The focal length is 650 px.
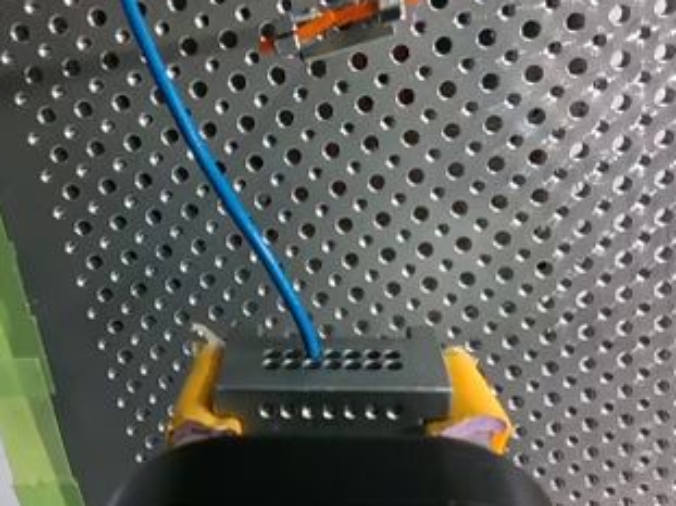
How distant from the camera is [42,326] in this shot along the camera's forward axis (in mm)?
371

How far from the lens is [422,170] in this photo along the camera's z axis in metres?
0.325

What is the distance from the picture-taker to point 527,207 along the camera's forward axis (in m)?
0.327

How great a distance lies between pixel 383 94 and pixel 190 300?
0.153 metres

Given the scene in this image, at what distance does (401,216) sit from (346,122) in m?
0.054

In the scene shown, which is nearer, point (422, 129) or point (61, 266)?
point (422, 129)

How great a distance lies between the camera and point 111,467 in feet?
1.325

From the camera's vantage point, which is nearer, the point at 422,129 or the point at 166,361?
the point at 422,129

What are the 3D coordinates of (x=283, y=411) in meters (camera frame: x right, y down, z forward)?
(-0.009, 0.026, 0.105)

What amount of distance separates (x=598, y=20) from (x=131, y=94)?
0.720 feet

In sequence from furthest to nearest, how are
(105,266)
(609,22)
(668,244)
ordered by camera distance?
1. (105,266)
2. (668,244)
3. (609,22)

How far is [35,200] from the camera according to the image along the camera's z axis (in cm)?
34.4

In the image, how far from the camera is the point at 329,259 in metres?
0.342

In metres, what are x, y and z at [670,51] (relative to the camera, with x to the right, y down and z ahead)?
(0.151, -0.092, 0.304)

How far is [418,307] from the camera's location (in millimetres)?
349

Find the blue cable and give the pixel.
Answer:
(227,196)

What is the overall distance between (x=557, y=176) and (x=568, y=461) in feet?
0.540

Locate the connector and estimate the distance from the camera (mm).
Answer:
(333, 370), 106 mm

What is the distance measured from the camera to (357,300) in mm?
351
